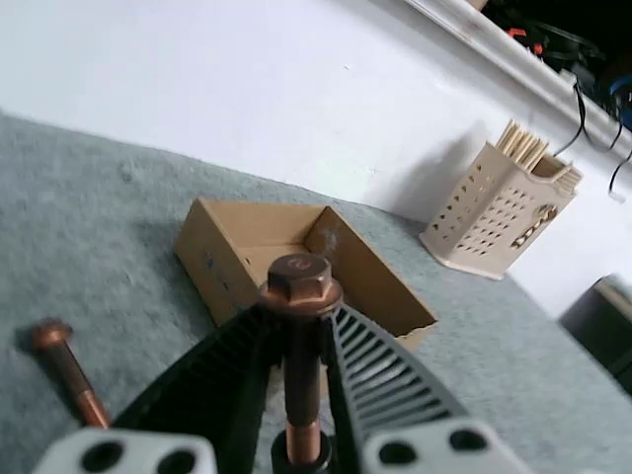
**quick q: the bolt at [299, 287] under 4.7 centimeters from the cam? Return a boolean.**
false

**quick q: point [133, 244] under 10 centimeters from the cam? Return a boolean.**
false

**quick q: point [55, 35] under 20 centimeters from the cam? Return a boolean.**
false

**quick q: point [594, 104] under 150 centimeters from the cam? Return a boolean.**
true

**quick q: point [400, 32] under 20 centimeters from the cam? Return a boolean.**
false

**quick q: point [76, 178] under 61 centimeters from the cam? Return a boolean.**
true

